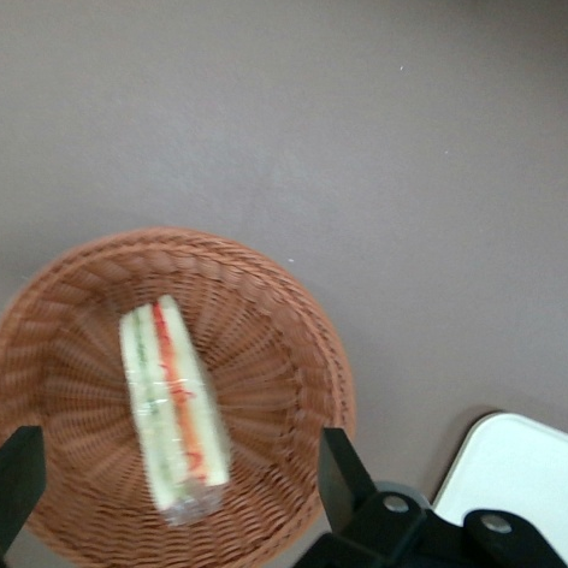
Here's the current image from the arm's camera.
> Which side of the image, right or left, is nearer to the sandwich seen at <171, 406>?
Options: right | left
left
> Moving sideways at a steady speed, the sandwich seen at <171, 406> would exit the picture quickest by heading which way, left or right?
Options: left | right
left
